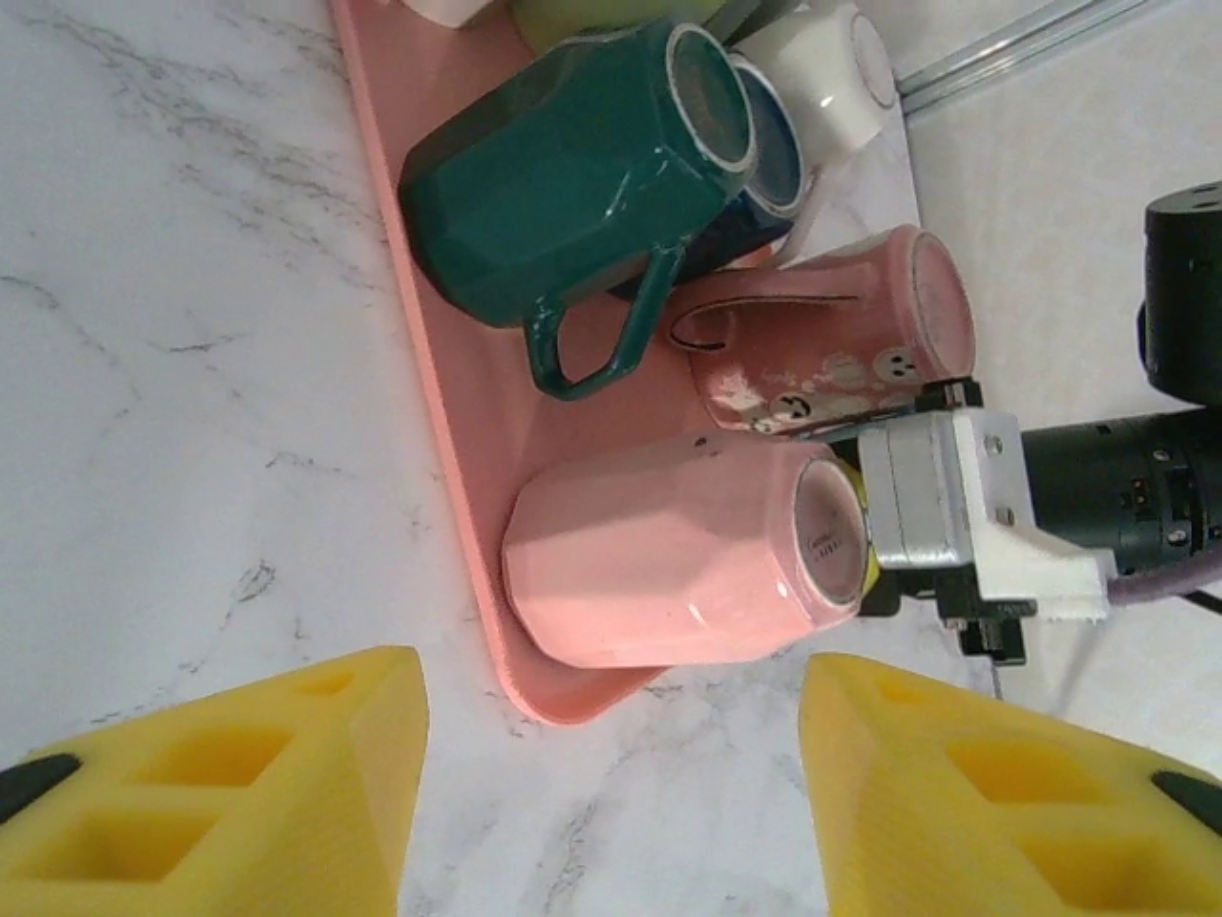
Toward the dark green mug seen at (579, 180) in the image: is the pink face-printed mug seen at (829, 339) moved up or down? up
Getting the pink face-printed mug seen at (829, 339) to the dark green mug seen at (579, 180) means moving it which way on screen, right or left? left
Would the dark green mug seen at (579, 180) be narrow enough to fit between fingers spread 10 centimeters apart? yes
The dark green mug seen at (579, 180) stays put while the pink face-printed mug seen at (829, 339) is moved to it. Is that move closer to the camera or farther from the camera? closer
